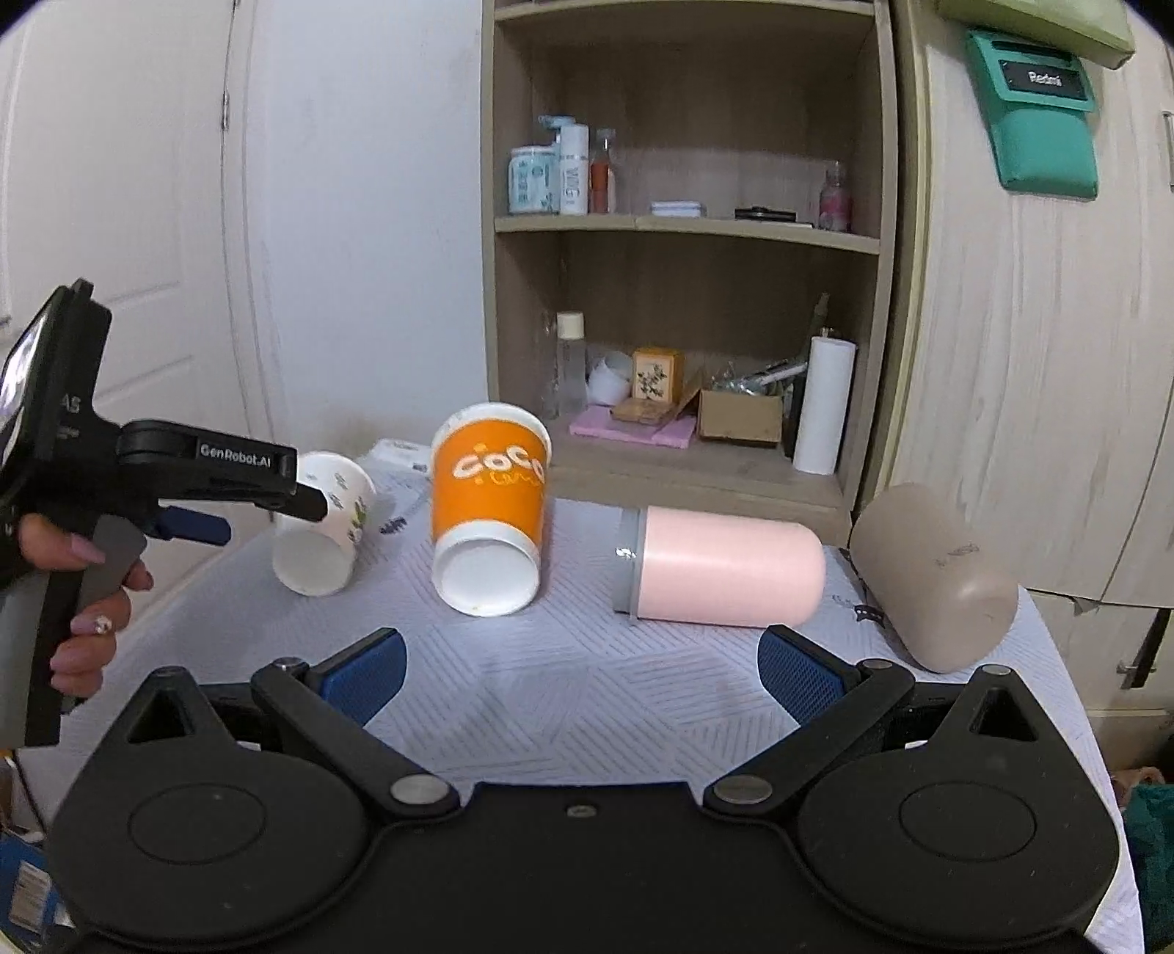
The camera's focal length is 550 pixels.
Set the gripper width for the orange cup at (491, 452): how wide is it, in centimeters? 6.7 cm
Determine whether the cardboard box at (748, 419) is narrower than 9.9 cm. yes
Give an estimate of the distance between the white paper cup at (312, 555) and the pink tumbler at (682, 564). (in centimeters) 21.9 cm
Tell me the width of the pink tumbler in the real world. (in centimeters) 6.0 cm
